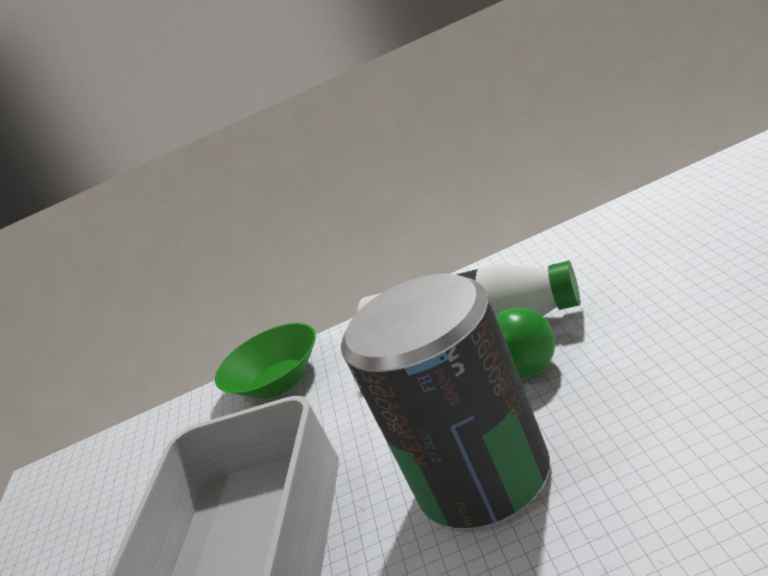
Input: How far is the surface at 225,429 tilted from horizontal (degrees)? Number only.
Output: 90
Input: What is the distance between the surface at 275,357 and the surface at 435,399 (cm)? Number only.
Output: 28.6
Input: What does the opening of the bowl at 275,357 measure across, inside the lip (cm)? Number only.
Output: 7.9
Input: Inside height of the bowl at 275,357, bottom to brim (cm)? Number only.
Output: 2.1
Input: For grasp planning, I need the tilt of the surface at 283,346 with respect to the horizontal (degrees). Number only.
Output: 47
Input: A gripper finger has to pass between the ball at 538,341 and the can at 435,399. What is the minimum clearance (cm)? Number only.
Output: 3.2
